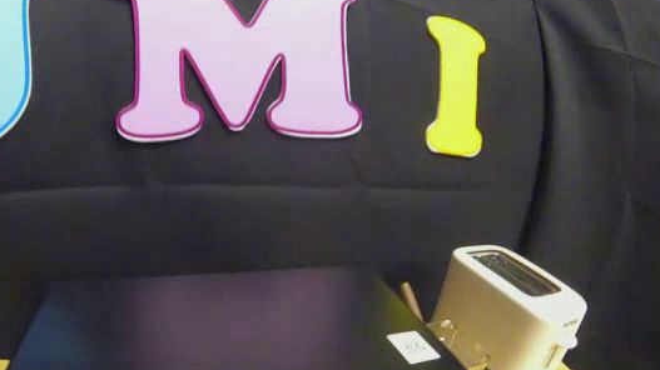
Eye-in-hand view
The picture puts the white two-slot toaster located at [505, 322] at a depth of 48.8 centimeters.
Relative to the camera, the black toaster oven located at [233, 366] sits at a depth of 23.9 centimeters.
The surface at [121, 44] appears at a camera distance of 46.6 centimeters.
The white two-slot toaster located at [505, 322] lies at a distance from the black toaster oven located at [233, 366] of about 39.8 centimeters.
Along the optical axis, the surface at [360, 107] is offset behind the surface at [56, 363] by 45.6 centimeters.
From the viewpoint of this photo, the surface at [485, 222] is 86.8 centimeters away.
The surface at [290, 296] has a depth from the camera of 34.7 centimeters.
